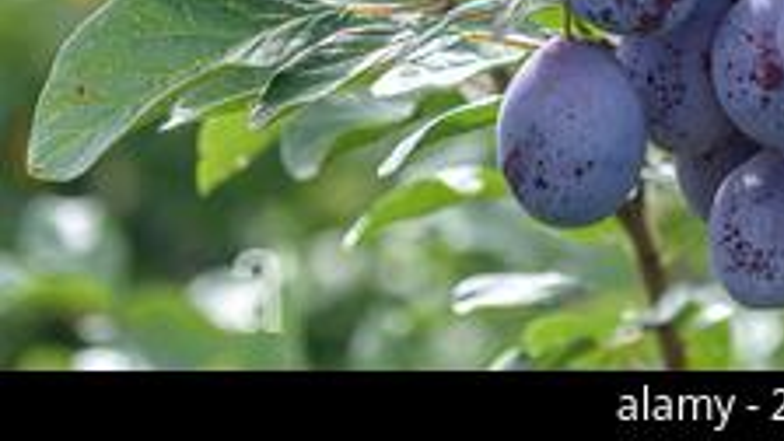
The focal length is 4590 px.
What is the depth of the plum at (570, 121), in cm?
101.4
